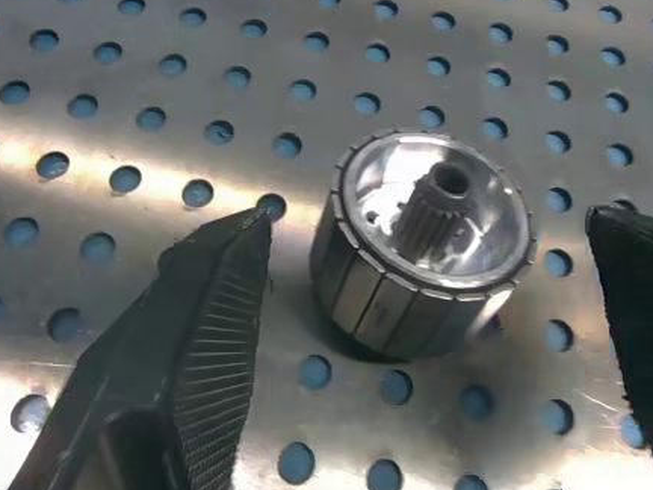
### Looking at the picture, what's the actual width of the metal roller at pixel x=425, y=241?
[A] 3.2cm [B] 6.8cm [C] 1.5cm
[A]

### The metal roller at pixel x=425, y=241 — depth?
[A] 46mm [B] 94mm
[B]

